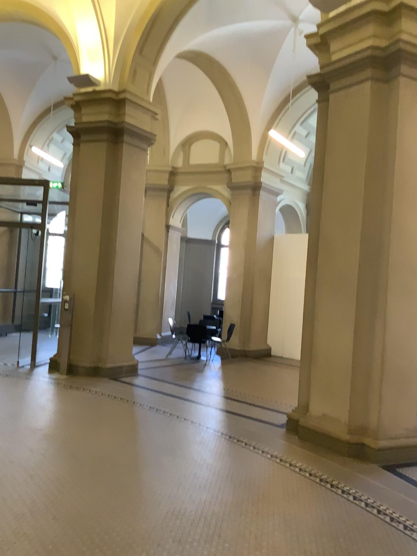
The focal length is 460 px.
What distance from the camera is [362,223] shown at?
16.1ft

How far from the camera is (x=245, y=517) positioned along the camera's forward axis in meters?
3.27

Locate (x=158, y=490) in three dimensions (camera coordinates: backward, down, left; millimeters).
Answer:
(-3559, 1684, 378)

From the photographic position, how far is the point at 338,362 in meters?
4.94

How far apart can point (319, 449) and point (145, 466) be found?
187 centimetres

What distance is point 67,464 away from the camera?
3.92m

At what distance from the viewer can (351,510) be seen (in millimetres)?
3502

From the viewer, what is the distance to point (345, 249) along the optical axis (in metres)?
5.00

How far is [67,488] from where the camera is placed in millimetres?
3479

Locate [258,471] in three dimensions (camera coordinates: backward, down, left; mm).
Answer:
(-4113, 1773, -452)

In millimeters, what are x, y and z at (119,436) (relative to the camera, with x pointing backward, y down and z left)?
(-4676, 1664, 892)

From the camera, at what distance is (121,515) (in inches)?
124

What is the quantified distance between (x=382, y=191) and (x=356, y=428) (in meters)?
2.49

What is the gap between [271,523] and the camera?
3.21m
